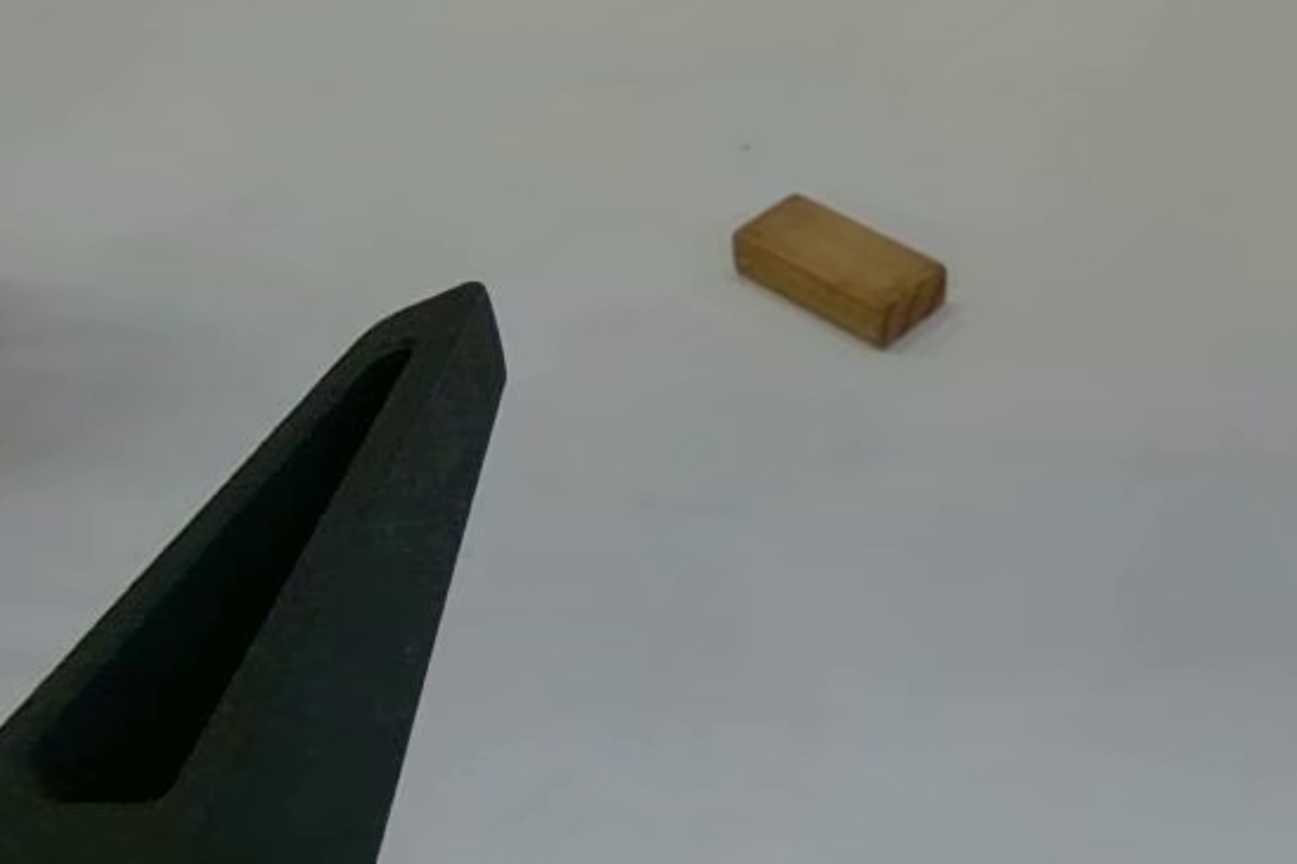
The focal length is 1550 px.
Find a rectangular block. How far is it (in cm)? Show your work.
Position in the image: (808, 247)
Endpoints: (751, 223), (928, 314)
Span in pixels = sqrt((928 - 751)^2 + (314 - 223)^2) = 199 px
Physical span: about 5.9 cm
Depth = focal length * physical span / span in pixels = 1550 * 5.9 / 199 = 46.0 cm
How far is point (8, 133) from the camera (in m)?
0.52
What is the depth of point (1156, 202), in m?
0.50
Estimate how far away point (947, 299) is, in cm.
45.6
